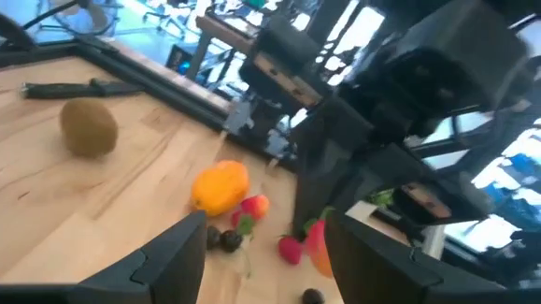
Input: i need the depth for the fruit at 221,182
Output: Around 362 millimeters.
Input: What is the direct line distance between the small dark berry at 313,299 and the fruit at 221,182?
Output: The distance is about 163 millimeters.
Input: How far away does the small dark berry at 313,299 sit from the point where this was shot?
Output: The camera is 317 millimeters from the small dark berry at 313,299.
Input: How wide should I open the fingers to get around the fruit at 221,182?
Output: About 56 millimeters across.
